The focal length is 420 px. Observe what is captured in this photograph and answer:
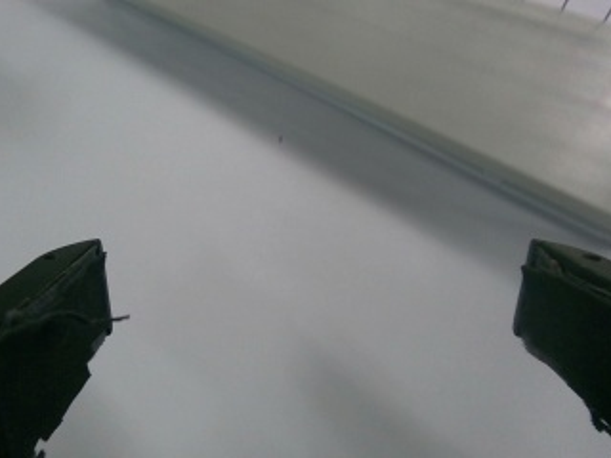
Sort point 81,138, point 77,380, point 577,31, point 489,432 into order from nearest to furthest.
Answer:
point 77,380, point 489,432, point 81,138, point 577,31

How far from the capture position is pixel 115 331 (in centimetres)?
16.6

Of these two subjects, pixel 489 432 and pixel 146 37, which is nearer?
pixel 489 432

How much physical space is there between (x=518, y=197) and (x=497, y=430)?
0.349 ft

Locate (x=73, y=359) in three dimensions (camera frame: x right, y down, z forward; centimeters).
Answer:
(-4.2, 2.3, 7.1)

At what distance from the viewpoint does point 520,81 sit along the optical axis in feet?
0.771

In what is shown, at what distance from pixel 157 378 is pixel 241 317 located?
40mm

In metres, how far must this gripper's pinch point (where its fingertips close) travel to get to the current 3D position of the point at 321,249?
0.077

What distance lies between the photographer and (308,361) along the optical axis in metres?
0.161

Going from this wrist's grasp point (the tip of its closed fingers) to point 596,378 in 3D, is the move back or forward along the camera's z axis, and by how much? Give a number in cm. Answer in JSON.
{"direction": "back", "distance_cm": 3.9}

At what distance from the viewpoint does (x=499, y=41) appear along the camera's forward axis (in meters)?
0.258

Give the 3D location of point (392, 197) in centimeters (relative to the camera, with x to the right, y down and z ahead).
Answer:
(4.2, -1.5, 20.7)

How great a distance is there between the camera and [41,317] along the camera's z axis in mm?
62

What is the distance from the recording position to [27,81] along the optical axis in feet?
0.874

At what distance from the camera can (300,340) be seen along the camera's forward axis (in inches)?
6.50

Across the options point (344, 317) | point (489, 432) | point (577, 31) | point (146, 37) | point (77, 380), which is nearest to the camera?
point (77, 380)

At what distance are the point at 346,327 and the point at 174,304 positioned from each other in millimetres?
73

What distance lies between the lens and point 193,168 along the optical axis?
0.219m

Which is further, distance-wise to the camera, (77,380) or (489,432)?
(489,432)

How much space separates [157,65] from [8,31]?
0.141 meters

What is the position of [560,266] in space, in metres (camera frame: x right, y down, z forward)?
(0.048, 0.007, 0.082)

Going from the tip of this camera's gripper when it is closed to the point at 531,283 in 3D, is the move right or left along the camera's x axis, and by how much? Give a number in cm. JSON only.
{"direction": "right", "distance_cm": 4.4}

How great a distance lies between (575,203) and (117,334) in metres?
0.203

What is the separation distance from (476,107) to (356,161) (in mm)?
68

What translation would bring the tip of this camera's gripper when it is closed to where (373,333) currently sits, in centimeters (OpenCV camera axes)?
(2.6, 3.5, 5.5)

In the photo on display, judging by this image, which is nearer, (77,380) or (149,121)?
(77,380)

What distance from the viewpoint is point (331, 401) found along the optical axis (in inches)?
6.00
